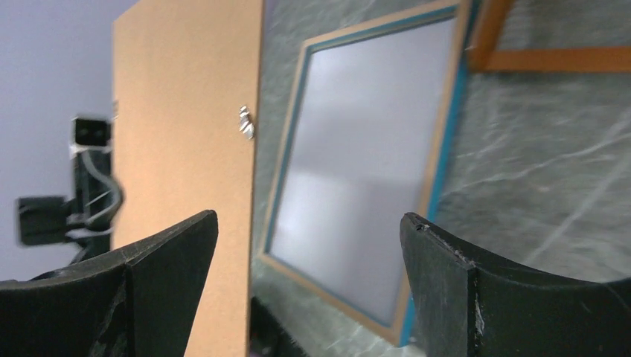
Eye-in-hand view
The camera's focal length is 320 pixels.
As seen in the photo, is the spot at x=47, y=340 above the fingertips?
no
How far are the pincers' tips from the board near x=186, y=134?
approximately 149mm
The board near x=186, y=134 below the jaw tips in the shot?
no
